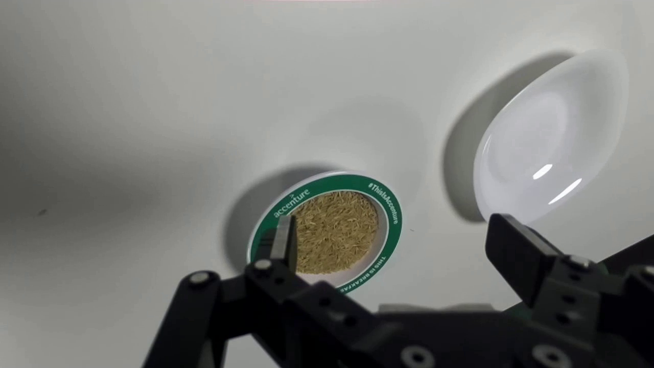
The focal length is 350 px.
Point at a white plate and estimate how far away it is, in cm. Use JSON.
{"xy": [548, 142], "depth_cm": 44.9}
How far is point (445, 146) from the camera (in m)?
0.40
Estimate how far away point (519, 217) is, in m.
0.47
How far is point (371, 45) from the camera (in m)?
0.31
